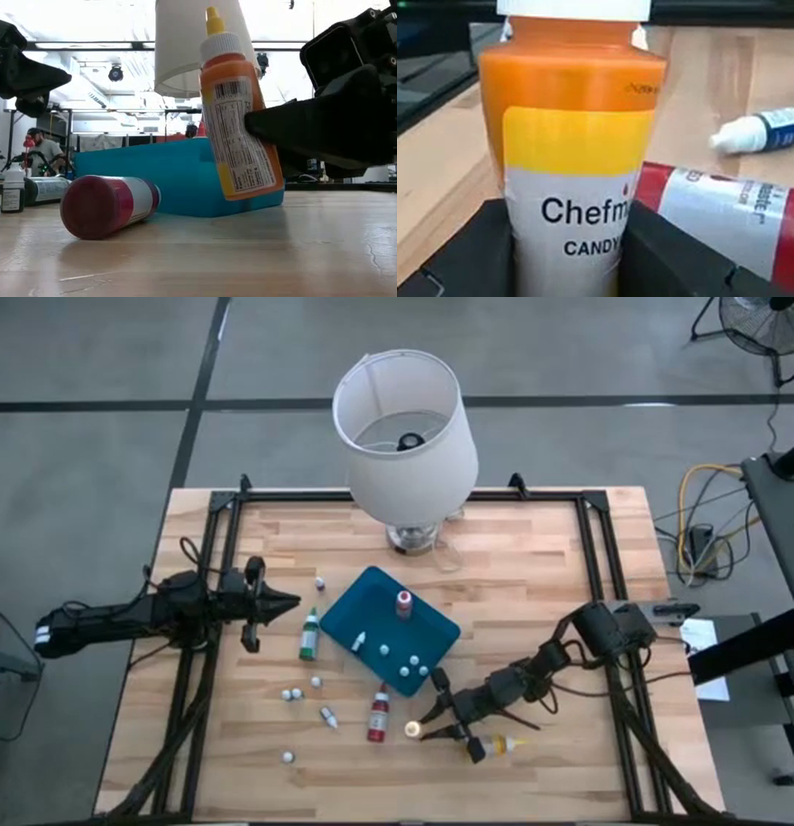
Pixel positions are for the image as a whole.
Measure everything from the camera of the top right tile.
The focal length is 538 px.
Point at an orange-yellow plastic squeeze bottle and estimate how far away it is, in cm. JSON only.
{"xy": [569, 175], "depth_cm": 8.7}
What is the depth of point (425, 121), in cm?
33.1
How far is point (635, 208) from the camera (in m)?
0.099
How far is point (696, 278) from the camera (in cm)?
7.3
